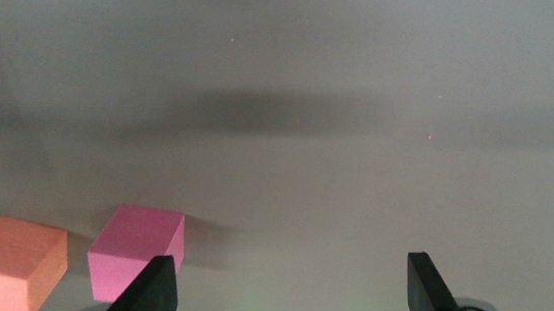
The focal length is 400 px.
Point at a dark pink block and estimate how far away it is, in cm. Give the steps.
Location: (140, 232)
Opposite edges: (88, 253), (183, 253)
Size in pixels = 183 - 88 = 95 px
Real size: about 8.4 cm
Depth = focal length * real size / size in pixels = 400 * 8.4 / 95 = 35.4 cm
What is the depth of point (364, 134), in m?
0.322
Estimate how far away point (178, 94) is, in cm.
31.2
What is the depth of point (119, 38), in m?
0.292
